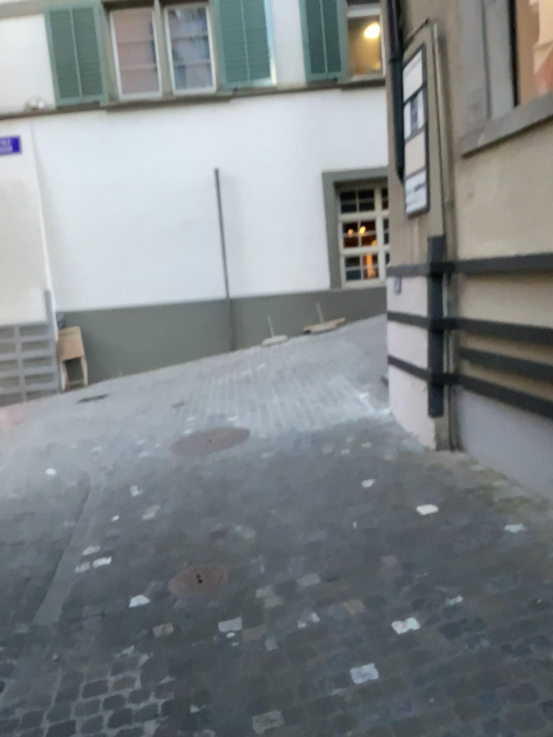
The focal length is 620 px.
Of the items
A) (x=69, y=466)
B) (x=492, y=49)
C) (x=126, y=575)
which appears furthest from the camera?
(x=69, y=466)

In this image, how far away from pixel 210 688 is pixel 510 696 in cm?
97

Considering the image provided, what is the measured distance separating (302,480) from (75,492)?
1.58 m

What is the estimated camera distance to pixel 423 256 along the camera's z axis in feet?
13.7

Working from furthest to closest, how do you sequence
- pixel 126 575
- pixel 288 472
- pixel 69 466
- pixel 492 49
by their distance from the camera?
1. pixel 69 466
2. pixel 288 472
3. pixel 492 49
4. pixel 126 575

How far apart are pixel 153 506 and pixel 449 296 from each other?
92.0 inches

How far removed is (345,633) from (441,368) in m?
2.31

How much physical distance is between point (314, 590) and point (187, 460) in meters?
2.15

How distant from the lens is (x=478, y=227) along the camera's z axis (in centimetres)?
360

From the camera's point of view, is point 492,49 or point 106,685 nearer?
point 106,685

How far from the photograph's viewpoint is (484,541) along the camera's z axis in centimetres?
278

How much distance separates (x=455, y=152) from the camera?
12.2 ft

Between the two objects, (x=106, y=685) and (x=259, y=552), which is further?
(x=259, y=552)

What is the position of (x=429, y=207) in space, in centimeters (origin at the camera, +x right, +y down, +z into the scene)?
(100, -100, 404)

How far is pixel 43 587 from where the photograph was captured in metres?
2.98

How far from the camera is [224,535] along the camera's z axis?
3.27 m

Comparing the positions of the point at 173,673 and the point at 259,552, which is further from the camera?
the point at 259,552

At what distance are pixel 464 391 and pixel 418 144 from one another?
160 centimetres

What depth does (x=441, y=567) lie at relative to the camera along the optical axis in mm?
2631

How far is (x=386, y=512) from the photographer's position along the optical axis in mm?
3209

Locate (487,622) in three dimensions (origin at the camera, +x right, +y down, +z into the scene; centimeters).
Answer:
(76, 94, 223)

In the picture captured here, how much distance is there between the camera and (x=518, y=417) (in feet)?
11.0

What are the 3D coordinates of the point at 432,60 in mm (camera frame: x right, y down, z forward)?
(964, -1846, 3805)
